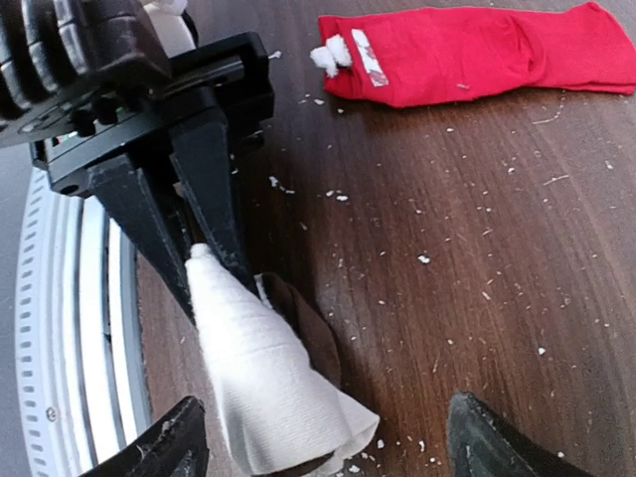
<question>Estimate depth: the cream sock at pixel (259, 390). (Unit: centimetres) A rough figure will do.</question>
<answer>10 centimetres</answer>
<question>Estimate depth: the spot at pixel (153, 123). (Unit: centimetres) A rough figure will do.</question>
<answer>10 centimetres</answer>
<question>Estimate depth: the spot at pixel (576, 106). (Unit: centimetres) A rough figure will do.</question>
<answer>16 centimetres</answer>
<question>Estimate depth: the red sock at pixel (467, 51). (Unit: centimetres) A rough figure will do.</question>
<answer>17 centimetres</answer>
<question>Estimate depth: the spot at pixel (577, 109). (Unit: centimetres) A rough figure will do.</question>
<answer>16 centimetres</answer>
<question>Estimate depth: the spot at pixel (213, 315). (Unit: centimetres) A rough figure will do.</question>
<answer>11 centimetres</answer>
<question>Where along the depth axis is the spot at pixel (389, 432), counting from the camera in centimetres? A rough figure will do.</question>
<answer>13 centimetres</answer>
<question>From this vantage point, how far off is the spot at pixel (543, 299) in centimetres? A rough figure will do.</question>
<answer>13 centimetres</answer>
